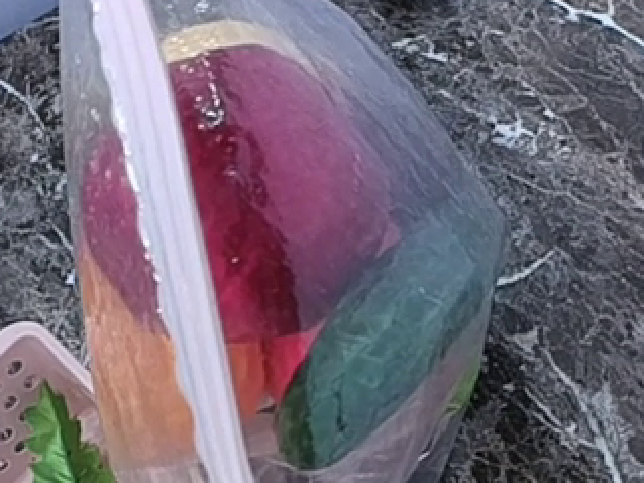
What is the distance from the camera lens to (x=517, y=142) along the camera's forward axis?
1.444 feet

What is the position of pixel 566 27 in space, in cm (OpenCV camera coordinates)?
(19.1, -17.1, 50.6)

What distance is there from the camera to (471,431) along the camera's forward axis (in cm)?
33.3

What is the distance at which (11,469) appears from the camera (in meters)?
0.325

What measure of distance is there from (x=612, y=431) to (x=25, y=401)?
0.978ft

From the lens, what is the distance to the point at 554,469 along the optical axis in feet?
1.041

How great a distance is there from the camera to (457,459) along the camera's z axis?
326mm

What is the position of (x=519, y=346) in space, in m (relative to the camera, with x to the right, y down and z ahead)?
(0.106, 0.054, 0.358)

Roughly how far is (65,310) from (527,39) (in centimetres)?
38.1

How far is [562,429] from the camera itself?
0.329m

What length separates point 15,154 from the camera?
48.8 centimetres

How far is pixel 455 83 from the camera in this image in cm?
47.7

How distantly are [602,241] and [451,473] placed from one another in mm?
169

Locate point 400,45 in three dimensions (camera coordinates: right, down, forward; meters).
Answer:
(0.060, -0.148, 0.507)

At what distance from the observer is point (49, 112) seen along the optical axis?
0.511 metres
